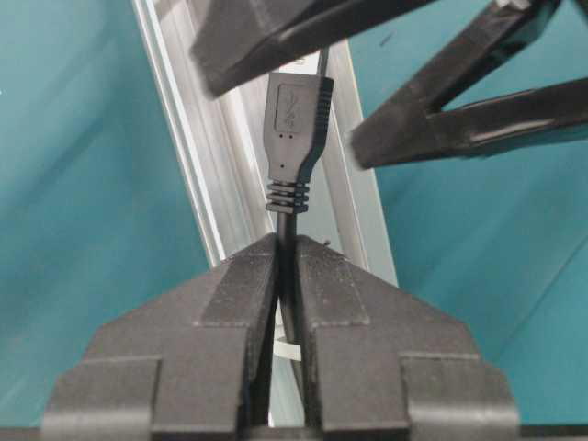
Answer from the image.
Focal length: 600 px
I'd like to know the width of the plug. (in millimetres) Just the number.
15
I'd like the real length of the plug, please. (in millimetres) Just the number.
35
